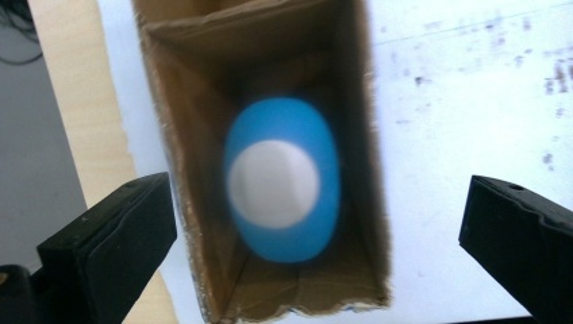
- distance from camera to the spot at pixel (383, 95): 28.4 centimetres.
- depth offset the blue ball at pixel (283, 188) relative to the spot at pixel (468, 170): -17.8 centimetres.
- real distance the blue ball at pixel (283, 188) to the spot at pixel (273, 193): 0.4 centimetres.
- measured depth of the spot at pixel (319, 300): 15.6 centimetres.
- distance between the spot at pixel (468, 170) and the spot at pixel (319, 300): 21.7 centimetres.
